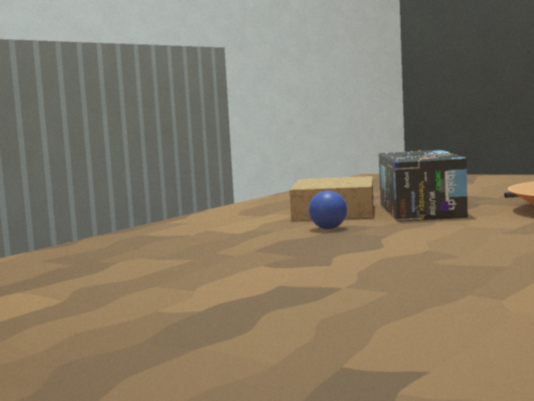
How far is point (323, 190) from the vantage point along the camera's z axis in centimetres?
87.3

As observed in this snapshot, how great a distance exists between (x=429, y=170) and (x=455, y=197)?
0.136ft

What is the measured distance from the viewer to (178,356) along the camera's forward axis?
0.432 m

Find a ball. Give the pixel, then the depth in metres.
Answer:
[328,210], 0.795 metres

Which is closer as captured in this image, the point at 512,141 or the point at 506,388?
the point at 506,388

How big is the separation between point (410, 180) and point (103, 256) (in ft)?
1.082

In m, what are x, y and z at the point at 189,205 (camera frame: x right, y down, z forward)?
(-0.141, 0.008, 1.436)

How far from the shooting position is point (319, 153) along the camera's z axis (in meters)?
3.944

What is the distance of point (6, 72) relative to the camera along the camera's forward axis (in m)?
1.099

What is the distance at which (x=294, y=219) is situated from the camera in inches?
34.71

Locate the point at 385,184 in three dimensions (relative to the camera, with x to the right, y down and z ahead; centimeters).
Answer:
(13.8, -1.9, 91.1)

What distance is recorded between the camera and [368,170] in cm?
412.1

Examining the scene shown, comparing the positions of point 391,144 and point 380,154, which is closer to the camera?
point 380,154

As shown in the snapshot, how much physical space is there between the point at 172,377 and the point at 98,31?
10.082 ft

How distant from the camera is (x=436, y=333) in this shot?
0.446 m

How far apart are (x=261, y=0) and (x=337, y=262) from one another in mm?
3206

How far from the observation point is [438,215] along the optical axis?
0.838m
